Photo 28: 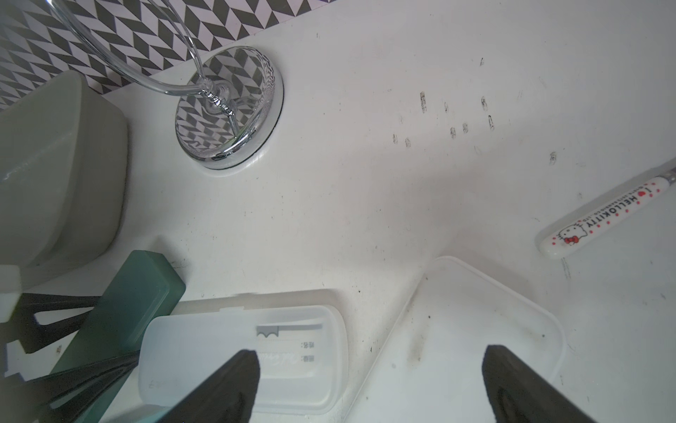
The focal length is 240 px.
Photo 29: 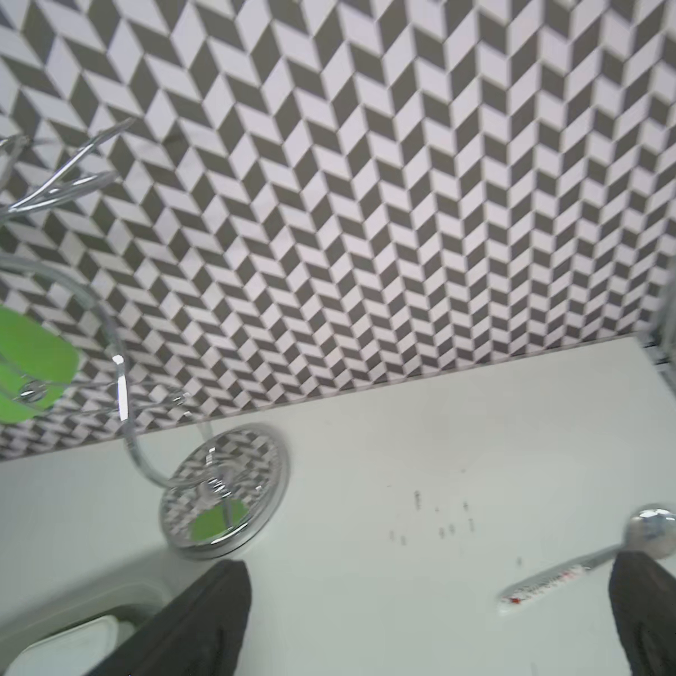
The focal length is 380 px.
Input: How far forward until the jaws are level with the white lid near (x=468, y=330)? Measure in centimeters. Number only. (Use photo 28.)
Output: 4.3
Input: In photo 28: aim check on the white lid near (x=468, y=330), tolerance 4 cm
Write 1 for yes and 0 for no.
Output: 0
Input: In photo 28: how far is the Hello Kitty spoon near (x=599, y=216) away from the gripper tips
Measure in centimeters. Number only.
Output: 19.1
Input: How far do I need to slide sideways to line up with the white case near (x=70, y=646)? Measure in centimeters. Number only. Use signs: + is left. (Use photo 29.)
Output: 27.8
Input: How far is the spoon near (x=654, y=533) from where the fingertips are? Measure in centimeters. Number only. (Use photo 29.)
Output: 36.2
